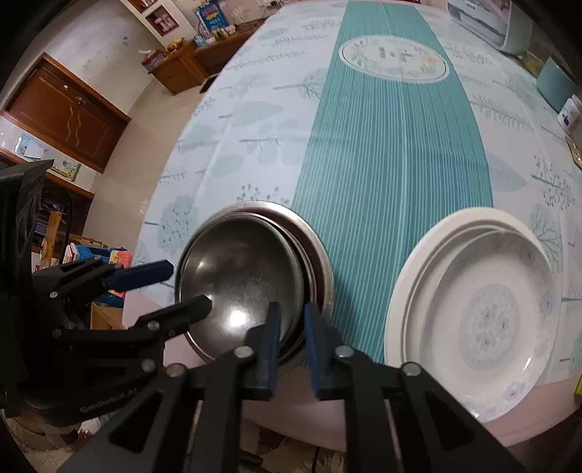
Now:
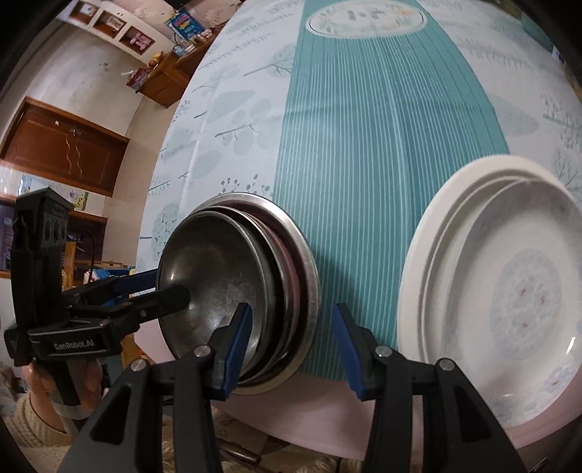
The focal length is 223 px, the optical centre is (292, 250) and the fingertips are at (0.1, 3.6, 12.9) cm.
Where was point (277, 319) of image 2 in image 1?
[300, 318]
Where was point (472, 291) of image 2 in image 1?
[446, 311]
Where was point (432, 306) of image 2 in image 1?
[414, 320]
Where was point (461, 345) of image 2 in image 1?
[433, 353]
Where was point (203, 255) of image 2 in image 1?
[231, 254]
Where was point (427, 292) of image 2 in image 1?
[411, 308]
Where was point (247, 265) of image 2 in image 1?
[271, 268]
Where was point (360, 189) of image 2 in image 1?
[367, 217]
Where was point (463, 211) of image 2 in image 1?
[447, 247]
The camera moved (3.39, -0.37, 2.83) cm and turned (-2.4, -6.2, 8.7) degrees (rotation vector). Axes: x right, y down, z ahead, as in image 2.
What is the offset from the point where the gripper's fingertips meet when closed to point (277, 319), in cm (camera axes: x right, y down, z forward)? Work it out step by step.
In image 1: (300, 318)
Lens distortion: small
Corrected for the turn = (300, 318) rotated by (2.4, 6.2, -8.7) degrees = (334, 305)
Shift in x = 334 - 277 = 57 px
Pixels from centre = 334 - 292 = 42 px
Depth = (focal length · move right - pixels from centre · move ahead) / shift = (223 · 3.39 - 42 · 2.83) / 57 = (755.97 - 118.86) / 57 = 637.11 / 57 = 11.2 cm
Right of the camera = (x - centre x) · depth / focal length = (277 - 292) · 11.2 / 223 = -0.8 cm
Down from the camera = (y - centre y) · depth / focal length = (319 - 250) · 11.2 / 223 = 3.5 cm
From the fingertips = (right, down, depth) - fingertips = (-0.8, 3.5, 11.2) - (0.1, 3.6, 12.9) = (-0.9, -0.1, -1.7) cm
Between the fingers? yes
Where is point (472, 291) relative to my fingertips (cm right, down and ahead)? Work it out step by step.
In image 1: (446, 311)
Lens distortion: too large to triangulate
Estimated depth ≈ 11.2 cm
Right of the camera ≈ 12.2 cm
Down from the camera ≈ 2.8 cm
From the fingertips = (right, down, depth) - fingertips = (12.2, 2.8, 11.2) - (0.1, 3.6, 12.9) = (12.1, -0.8, -1.7) cm
Between the fingers? no
